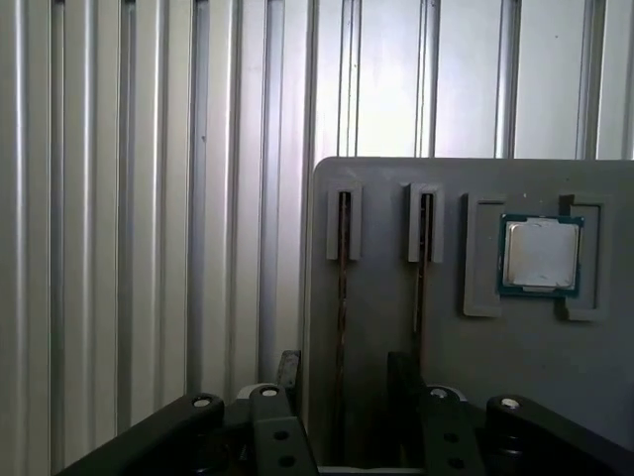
For my lab report, what is the width of the square processor? I need it in cm. Answer in a sentence.
The width across the square processor works out to 3.5 centimeters.
Distance of the square processor from the lens? I need it in cm. Answer in a sentence.
Looking through the camera, the square processor is about 17.5 centimeters away.
